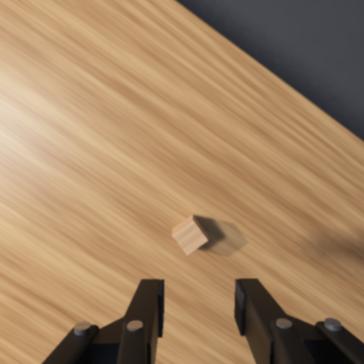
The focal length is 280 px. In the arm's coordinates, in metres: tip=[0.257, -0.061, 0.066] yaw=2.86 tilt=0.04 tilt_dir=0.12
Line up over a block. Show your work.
Block: at (189, 235)
Going straight down, the gripper lands at: (194, 227)
Gap right in the picture ≈ -0.004 m
Gap up in the picture ≈ -0.006 m
Picture right, in the arm's axes = (cos(yaw), sin(yaw)) = (cos(2.86), sin(2.86)) = (-0.961, 0.278)
Picture up, in the arm's axes = (-sin(yaw), cos(yaw)) = (-0.278, -0.961)
Move = gap right × picture right + gap up × picture up = -0.004 × (-0.961, 0.278) + (-0.006) × (-0.278, -0.961) = (0.006, 0.005) m
New position = tip + move = (0.257, -0.061) + (0.006, 0.005) = (0.263, -0.056) m
Distance to move = √(0.006² + 0.005²) = 0.008 m
Lined up to begin with (within 0.02 m)? 0.008 < 0.02, so yes
